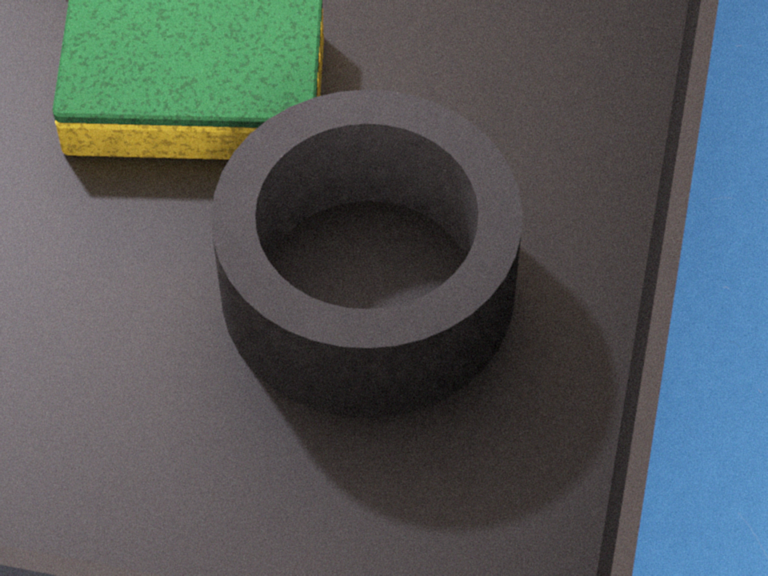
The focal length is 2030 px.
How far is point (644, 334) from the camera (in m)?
0.573
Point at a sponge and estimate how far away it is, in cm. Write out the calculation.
Location: (182, 74)
Opposite edges: (57, 79), (321, 79)
Span in pixels = 321 - 57 = 264 px
Real span: about 9.7 cm
Depth = focal length * real span / span in pixels = 2030 * 9.7 / 264 = 74.6 cm
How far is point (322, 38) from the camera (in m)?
0.774
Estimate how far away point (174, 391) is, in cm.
70.7
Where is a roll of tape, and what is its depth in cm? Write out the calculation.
Location: (357, 167)
Opposite edges: (366, 90), (366, 417)
Span in pixels = 417 - 90 = 327 px
Real span: about 11.6 cm
Depth = focal length * real span / span in pixels = 2030 * 11.6 / 327 = 72.0 cm
